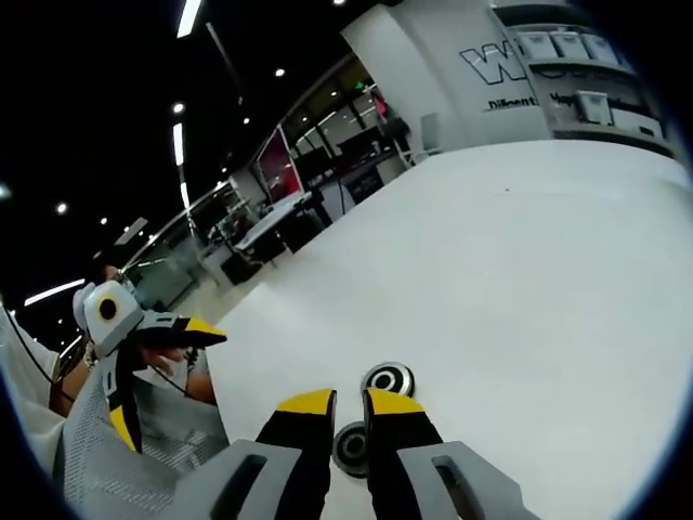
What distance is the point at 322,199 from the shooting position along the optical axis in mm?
777

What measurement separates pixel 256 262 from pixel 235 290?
0.638 meters

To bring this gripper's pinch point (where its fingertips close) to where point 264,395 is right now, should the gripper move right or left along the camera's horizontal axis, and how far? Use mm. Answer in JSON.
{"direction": "left", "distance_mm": 105}

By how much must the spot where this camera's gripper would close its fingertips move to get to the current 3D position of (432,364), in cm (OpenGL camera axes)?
(6.6, -1.3, -5.0)

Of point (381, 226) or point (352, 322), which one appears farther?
point (381, 226)

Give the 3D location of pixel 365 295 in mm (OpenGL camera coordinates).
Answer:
(21, -26, -308)

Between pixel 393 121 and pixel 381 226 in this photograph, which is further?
pixel 393 121

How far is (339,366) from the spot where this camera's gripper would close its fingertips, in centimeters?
10.4

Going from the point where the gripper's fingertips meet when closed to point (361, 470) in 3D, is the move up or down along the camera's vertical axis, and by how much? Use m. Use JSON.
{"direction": "down", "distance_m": 0.065}

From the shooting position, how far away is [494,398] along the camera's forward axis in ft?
0.403

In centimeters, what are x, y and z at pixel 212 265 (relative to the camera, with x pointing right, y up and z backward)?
(-229.4, 16.8, -335.9)

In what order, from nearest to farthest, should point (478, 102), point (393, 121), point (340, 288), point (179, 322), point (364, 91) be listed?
point (179, 322)
point (340, 288)
point (478, 102)
point (393, 121)
point (364, 91)

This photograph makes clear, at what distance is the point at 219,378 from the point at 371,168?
2.220m

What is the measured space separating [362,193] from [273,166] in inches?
59.31

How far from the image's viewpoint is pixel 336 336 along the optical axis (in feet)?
0.876

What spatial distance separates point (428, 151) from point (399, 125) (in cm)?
45.1

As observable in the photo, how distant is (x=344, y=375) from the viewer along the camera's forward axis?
21.2 cm

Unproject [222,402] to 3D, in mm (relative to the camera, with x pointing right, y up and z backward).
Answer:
(-178, -178, -250)

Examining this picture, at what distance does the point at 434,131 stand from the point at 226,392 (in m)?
2.447

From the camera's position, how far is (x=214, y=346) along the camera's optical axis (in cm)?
40.4

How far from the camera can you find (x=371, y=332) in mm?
245

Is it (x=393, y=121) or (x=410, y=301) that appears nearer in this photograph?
(x=410, y=301)

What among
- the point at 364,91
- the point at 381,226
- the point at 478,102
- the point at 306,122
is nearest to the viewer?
the point at 381,226

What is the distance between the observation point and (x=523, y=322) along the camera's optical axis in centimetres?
15.5

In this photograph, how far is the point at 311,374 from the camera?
0.763 ft

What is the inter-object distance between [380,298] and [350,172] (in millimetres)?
2018

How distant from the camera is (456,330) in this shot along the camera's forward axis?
19.1 cm
